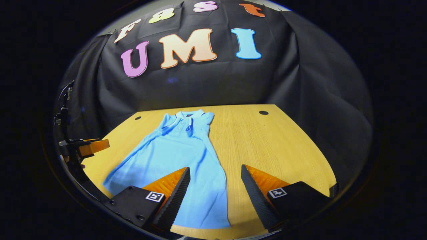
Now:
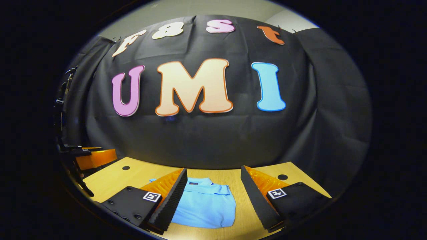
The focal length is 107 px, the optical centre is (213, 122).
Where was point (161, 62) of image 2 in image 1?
[161, 36]
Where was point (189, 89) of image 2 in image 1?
[184, 49]
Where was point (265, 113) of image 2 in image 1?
[243, 60]
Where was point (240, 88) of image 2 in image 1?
[222, 45]
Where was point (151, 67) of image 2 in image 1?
[153, 41]
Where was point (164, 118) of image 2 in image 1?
[167, 70]
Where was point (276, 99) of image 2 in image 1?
[252, 51]
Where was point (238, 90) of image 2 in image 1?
[220, 46]
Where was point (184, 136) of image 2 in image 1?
[183, 80]
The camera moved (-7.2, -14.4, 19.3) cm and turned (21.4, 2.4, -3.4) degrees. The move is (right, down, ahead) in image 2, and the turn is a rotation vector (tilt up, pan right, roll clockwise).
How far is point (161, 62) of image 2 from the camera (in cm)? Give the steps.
Same point in image 1: (161, 36)
Lens distortion: too large to triangulate
Depth by eye ≈ 41.7 cm
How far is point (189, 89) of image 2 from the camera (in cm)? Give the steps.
Same point in image 1: (184, 49)
Lens distortion: too large to triangulate
Depth by eye ≈ 43.7 cm
